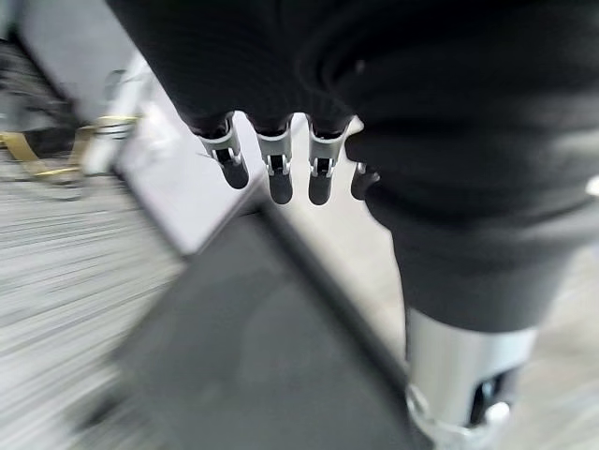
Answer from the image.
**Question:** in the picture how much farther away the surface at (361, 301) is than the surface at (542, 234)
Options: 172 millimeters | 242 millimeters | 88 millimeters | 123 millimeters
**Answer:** 242 millimeters

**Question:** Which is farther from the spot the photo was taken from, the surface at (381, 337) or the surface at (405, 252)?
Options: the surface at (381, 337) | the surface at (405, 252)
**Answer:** the surface at (381, 337)

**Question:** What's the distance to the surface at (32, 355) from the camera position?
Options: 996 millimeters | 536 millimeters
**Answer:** 536 millimeters

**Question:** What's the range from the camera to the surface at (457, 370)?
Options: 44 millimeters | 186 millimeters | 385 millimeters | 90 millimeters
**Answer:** 90 millimeters

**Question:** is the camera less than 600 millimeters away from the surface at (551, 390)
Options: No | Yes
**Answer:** Yes

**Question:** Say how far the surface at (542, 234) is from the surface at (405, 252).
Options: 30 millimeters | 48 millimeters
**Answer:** 30 millimeters

